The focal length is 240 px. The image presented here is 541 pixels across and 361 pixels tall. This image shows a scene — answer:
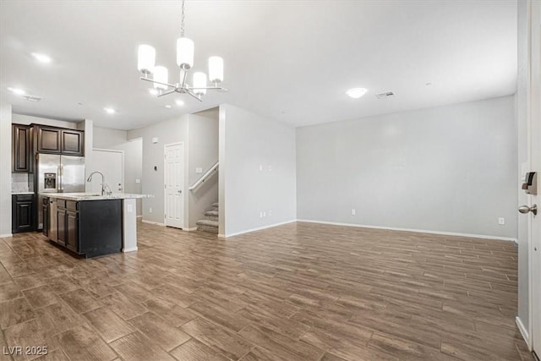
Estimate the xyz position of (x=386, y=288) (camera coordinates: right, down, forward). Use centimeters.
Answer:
(124, 116, 258)

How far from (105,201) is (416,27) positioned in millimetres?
4832

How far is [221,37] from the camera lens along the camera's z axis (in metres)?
2.75

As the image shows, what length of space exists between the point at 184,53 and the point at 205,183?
453 cm

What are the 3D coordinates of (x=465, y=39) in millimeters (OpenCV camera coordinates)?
(2263, -1640, 2809)

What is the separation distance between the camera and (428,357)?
1.57m

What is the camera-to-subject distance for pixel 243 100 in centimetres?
493

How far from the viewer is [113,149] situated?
7.52 m

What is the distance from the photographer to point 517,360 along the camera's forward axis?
5.04ft

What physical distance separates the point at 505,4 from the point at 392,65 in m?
1.26

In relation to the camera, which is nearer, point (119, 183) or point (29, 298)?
point (29, 298)

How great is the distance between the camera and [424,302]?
2291 millimetres

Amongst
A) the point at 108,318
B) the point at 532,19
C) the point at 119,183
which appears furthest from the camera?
the point at 119,183

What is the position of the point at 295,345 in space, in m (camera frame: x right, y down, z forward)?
(0.17, 1.15, 1.68)

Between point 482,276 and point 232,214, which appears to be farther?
point 232,214

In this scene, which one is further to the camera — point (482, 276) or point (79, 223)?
point (79, 223)

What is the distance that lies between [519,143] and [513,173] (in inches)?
148

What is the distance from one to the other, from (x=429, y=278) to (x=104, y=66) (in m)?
5.10

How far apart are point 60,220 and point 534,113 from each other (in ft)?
19.8

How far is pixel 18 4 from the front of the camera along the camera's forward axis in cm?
225

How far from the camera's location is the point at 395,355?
1.58 m

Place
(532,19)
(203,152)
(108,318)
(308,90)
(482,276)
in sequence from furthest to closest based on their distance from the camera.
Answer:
(203,152) > (308,90) > (482,276) > (108,318) > (532,19)

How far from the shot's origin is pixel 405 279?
2.82 meters
